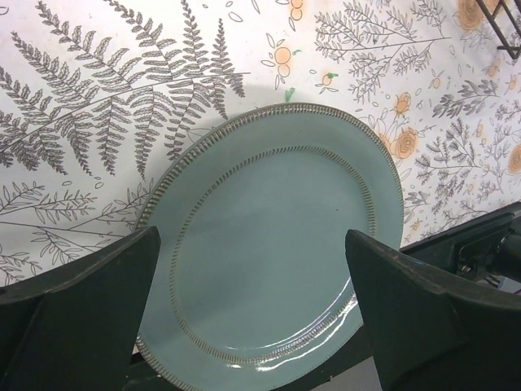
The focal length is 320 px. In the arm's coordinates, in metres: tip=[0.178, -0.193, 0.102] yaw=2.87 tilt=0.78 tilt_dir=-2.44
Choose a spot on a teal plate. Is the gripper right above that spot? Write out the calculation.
Teal plate: at (252, 305)
Where the gripper would land: (208, 207)
Offset right in the image ≈ 0.035 m
Offset up in the image ≈ -0.083 m
Image right, in the arm's axes = (cos(yaw), sin(yaw)) = (cos(2.87), sin(2.87)) = (-0.963, 0.268)
Image up, in the arm's axes = (-sin(yaw), cos(yaw)) = (-0.268, -0.963)
Move = offset right × image right + offset up × image up = 0.035 × (-0.963, 0.268) + (-0.083) × (-0.268, -0.963) = (-0.011, 0.089) m
Goal = tip + move = (0.178, -0.193) + (-0.011, 0.089) = (0.167, -0.104) m
Distance to move = √((-0.011)² + 0.089²) = 0.090 m
Lined up (within 0.02 m)? 0.090 ≥ 0.02, so no
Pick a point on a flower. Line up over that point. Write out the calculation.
Flower: at (514, 160)
Where the gripper would land: (208, 207)
Offset right in the image ≈ 0.426 m
Offset up in the image ≈ 0.000 m
Image right, in the arm's axes = (cos(yaw), sin(yaw)) = (cos(2.87), sin(2.87)) = (-0.963, 0.268)
Image up, in the arm's axes = (-sin(yaw), cos(yaw)) = (-0.268, -0.963)
Move = offset right × image right + offset up × image up = 0.426 × (-0.963, 0.268) + 0.000 × (-0.268, -0.963) = (-0.410, 0.114) m
Goal = tip + move = (0.178, -0.193) + (-0.410, 0.114) = (-0.232, -0.079) m
Distance to move = √((-0.410)² + 0.114²) = 0.426 m
Lined up already (within 0.02 m)? 0.426 ≥ 0.02, so no
